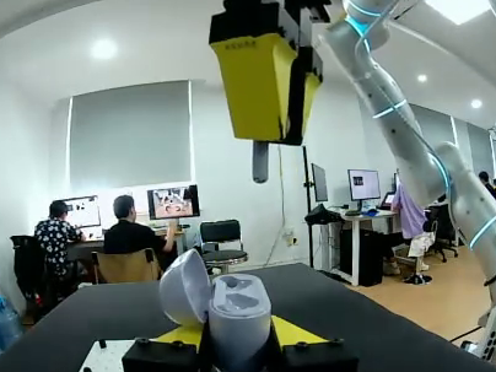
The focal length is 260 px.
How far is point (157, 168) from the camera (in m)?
2.808
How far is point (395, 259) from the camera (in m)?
2.598
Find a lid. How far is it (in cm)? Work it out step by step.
Position in the image: (240, 292)
Edge pixels: (213, 295), (267, 295)
Size in the image = 267 - 213 = 54 px
True size ≈ 2.2 cm
Distance from the camera = focal length · true size / size in the image = 260 · 2.2 / 54 = 10.6 cm
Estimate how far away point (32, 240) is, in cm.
159.1
